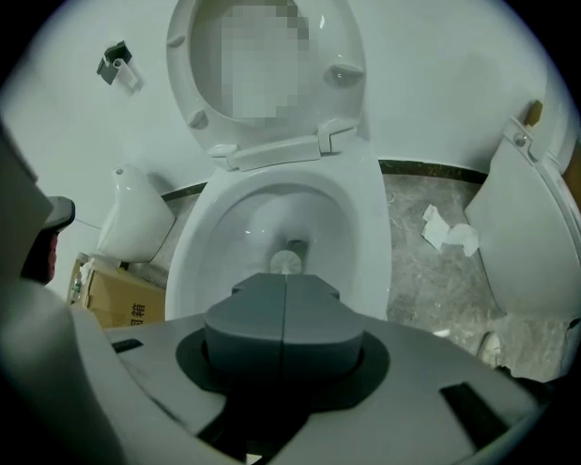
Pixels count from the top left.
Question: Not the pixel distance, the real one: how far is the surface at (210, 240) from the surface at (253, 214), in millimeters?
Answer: ~135 mm

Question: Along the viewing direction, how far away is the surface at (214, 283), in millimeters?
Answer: ~252 mm

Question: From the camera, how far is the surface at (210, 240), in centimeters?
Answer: ~27.1 cm

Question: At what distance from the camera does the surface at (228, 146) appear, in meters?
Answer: ~0.261 m

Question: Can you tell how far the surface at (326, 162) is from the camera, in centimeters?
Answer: ~23.5 cm

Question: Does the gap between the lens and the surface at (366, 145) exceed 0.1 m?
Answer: yep

